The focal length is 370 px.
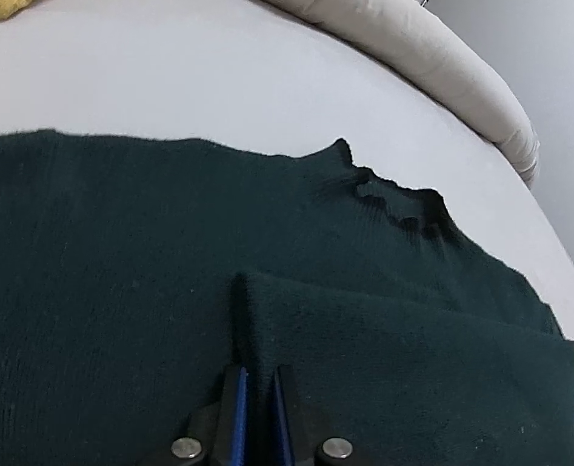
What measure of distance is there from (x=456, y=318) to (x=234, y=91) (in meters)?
0.205

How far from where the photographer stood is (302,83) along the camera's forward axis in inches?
12.86

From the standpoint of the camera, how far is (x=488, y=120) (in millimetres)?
646

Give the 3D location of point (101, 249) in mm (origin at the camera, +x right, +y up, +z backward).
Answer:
(-61, -4, -112)

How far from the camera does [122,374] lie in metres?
0.093

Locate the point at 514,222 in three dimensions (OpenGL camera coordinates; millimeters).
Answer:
(310, 23, -436)

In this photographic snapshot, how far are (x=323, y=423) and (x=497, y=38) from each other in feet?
7.071

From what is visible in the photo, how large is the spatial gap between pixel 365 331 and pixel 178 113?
5.98 inches

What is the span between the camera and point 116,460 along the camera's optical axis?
0.249ft

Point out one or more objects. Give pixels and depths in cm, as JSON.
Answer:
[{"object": "dark green knit sweater", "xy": [41, 274], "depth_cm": 9.5}, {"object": "white bed sheet", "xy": [132, 62], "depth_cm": 21.2}, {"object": "folded-over sleeve", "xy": [374, 322], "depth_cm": 15.0}]

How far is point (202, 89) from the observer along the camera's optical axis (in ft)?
0.748

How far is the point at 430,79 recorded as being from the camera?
0.598m

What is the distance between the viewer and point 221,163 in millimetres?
170

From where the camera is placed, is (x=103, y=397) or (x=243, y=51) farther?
(x=243, y=51)

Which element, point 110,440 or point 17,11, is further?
point 17,11

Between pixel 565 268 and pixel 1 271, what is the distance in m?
0.681

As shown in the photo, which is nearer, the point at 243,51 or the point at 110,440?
the point at 110,440

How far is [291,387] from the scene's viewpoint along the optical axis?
98 millimetres
